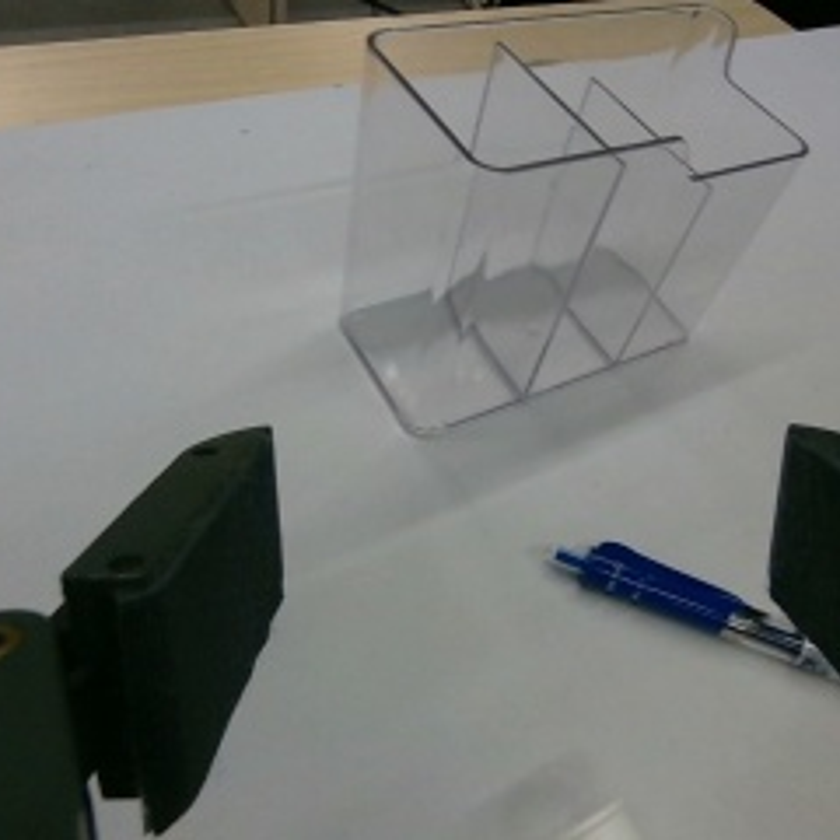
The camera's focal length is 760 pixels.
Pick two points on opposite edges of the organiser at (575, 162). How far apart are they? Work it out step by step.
Actual size ~ 13.2 cm
Opposite edges: (351, 235), (772, 199)
Size in pixels = sqrt((772 - 351)**2 + (235 - 199)**2) = 423 px
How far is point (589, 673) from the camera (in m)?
0.205
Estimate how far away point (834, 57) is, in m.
0.501
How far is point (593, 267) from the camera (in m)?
0.214
